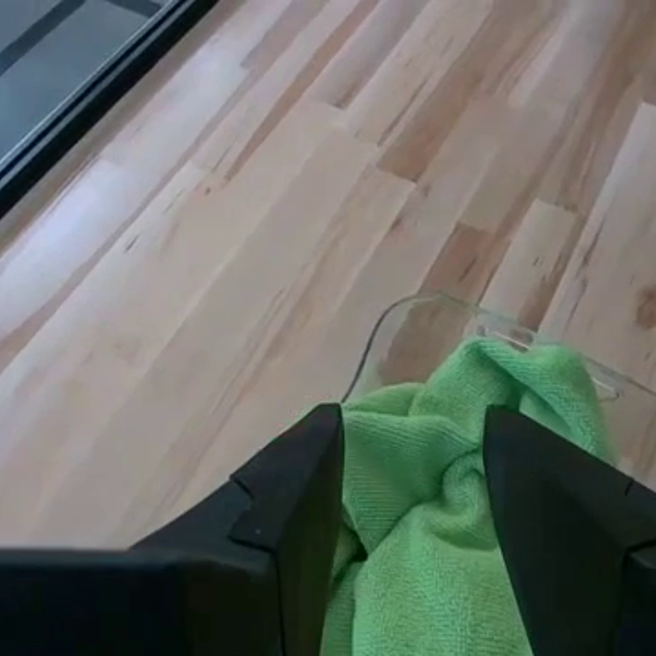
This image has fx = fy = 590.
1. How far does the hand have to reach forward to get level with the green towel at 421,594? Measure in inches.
3.6 in
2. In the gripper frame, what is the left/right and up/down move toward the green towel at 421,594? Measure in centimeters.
1.2 cm to the right and 12.6 cm down
